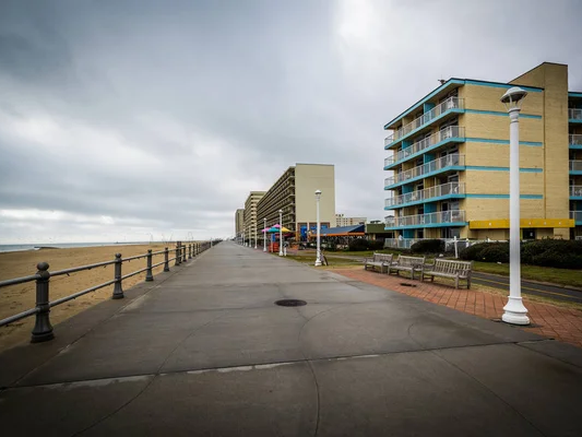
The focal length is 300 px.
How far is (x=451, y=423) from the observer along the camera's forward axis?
242cm

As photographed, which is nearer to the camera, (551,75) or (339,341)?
(339,341)

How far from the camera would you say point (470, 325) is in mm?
5199

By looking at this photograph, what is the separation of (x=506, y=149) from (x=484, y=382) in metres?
30.1

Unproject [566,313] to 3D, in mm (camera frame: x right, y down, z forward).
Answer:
(5884, 2024, 6177)

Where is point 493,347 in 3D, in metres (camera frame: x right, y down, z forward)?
(2.84, 1.82, 4.09)

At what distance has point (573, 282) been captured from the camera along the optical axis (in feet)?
32.3

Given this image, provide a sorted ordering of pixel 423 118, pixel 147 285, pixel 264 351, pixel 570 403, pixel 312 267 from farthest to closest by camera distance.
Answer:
pixel 423 118 → pixel 312 267 → pixel 147 285 → pixel 264 351 → pixel 570 403

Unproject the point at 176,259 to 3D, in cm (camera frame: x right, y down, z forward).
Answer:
(-636, 230, 1688)

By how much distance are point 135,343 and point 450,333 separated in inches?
190

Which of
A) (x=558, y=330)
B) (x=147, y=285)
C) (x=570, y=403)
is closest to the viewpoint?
(x=570, y=403)

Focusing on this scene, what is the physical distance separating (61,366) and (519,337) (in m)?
6.36

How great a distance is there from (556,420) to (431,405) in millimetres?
977

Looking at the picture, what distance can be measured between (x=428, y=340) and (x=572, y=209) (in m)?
35.2

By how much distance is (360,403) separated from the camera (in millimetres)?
2738

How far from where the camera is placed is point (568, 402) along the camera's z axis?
2.68 m

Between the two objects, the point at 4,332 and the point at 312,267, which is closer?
the point at 4,332

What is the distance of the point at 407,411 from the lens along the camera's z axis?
2.61 m

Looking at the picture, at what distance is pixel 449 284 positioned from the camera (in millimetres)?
10112

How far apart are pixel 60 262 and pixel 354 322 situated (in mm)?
33855

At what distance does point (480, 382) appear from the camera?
10.1ft

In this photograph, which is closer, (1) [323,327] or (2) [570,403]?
(2) [570,403]

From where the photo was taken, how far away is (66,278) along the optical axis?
55.1 ft
